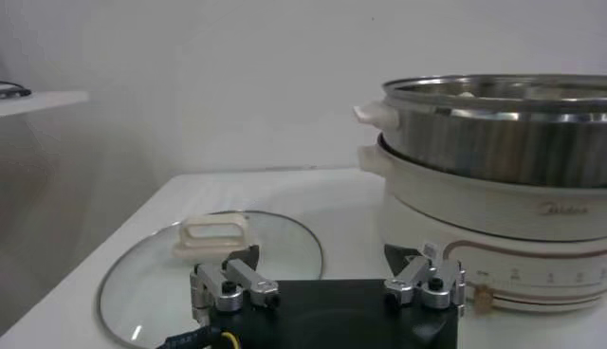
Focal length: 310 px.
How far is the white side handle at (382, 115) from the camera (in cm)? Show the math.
Actual size ≈ 4.9 cm
Edge pixels: (355, 115), (398, 115)
Size in the image = 398 - 355 = 43 px
Depth = focal length × actual size / size in the image = 310 × 4.9 / 43 = 35.3 cm
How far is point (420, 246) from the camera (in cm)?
35.2
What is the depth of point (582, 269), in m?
0.286
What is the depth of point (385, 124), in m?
0.349
